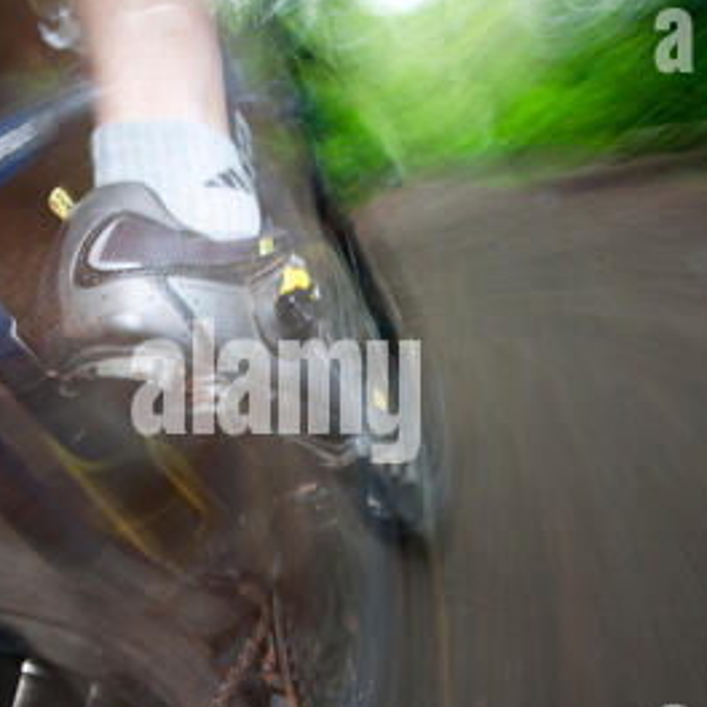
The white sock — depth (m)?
0.407
